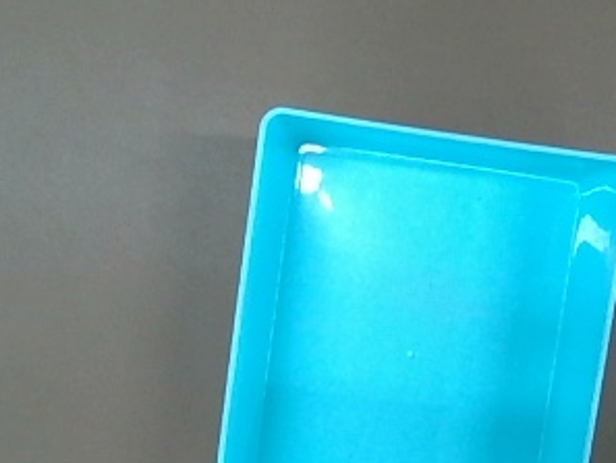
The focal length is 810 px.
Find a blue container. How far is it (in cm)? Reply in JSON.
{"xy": [430, 283], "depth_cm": 62.0}
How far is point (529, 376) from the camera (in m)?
0.629
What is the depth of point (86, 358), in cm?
61.7
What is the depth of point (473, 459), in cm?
63.3
